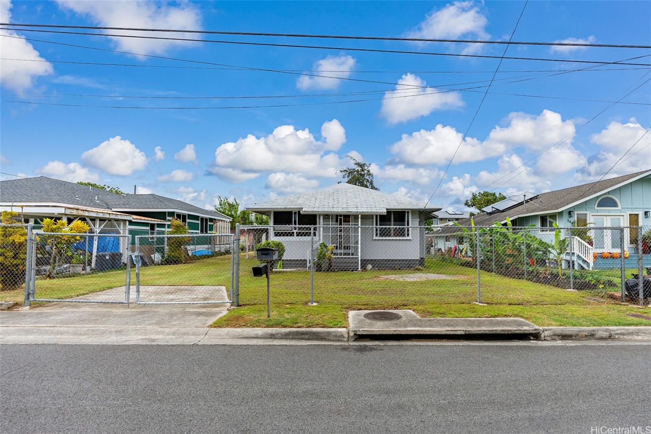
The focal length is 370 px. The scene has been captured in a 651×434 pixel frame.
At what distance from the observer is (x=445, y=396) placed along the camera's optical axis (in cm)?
393

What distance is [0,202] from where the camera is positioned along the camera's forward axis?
1745 centimetres

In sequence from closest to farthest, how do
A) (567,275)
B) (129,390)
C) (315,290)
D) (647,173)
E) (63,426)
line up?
1. (63,426)
2. (129,390)
3. (315,290)
4. (567,275)
5. (647,173)

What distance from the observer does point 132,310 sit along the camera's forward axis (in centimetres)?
820

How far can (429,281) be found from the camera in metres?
12.7

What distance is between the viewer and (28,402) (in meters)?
3.76

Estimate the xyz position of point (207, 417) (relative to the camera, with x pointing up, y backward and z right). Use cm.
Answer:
(-188, -346, -111)

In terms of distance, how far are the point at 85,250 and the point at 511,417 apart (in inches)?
714

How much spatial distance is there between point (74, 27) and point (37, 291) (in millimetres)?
7200

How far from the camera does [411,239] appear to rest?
712 inches

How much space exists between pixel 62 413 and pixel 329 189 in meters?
18.2

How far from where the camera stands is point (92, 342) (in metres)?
6.01

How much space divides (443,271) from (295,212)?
755cm

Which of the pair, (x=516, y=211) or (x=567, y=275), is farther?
(x=516, y=211)

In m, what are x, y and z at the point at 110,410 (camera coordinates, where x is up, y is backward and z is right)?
(-1.88, -3.60, -2.09)

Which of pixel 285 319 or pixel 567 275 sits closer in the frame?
pixel 285 319

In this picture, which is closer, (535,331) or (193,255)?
(535,331)

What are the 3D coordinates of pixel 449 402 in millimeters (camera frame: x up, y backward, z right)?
(-1899, -3783, 1269)

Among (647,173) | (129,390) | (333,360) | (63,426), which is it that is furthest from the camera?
(647,173)

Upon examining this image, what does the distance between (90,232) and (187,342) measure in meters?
15.2

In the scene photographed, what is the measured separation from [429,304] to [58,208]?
53.6ft

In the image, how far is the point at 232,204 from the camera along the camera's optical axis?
41.8m

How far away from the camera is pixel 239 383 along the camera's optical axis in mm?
4285
